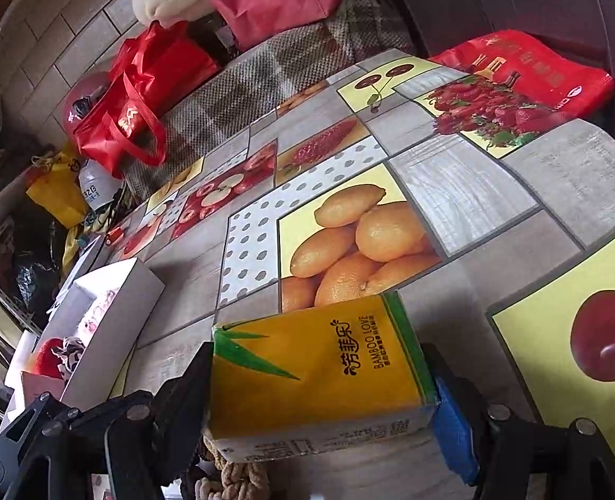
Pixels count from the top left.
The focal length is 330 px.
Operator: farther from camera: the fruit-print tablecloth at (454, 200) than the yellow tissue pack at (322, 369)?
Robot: yep
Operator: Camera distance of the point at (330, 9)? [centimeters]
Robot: approx. 48.1cm
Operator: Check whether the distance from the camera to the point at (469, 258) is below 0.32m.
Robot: yep
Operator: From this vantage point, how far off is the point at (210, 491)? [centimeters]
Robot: approx. 10.6cm
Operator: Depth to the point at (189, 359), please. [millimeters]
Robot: approx. 209mm
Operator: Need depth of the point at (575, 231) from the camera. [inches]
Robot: approx. 4.5in
